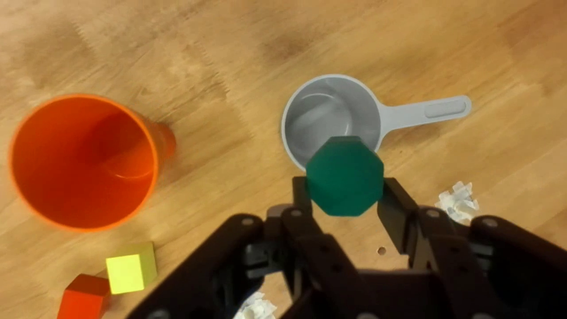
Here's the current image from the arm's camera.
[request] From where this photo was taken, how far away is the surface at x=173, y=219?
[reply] 31.6 centimetres or so.
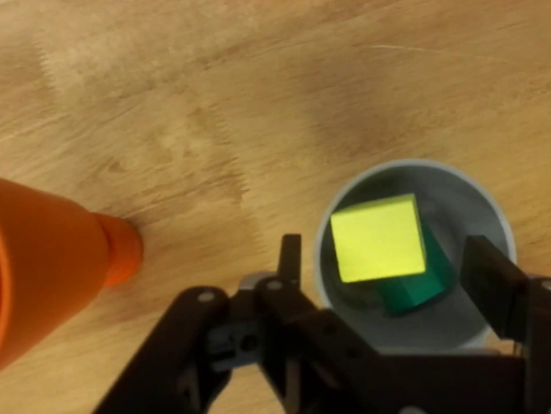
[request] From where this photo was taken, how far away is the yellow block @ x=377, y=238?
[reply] 15.7 centimetres or so.
